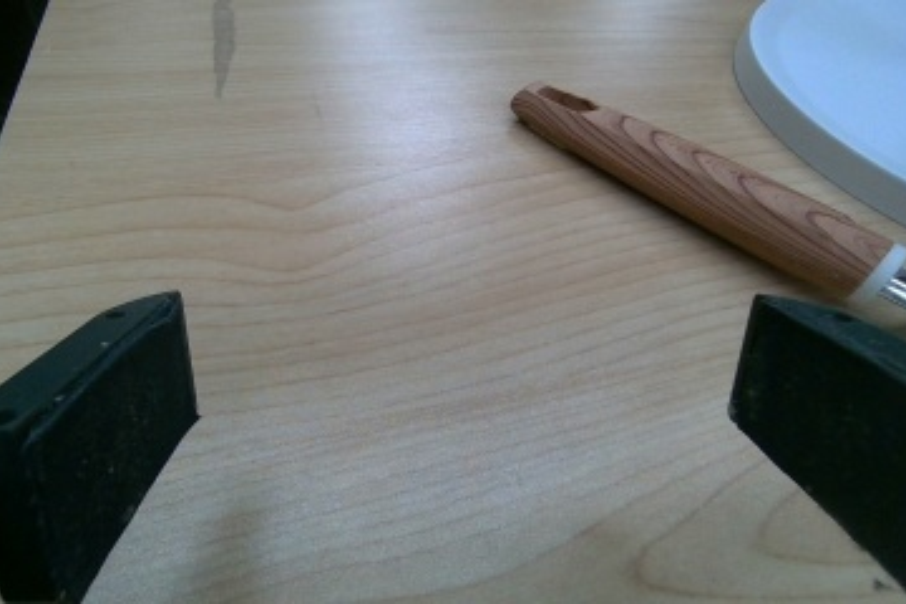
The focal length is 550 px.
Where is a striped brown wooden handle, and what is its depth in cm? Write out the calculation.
Location: (703, 190)
Edges: (517, 94), (886, 279)
Size in pixels = sqrt((886 - 517)^2 + (279 - 94)^2) = 413 px
Actual size ≈ 11.9 cm
Distance from the camera = focal length * actual size / size in pixels = 550 * 11.9 / 413 = 15.8 cm
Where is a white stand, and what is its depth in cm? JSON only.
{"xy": [841, 101], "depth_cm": 20.1}
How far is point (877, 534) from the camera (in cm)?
6.7
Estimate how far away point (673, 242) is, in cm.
16.3
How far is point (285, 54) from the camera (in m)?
0.221
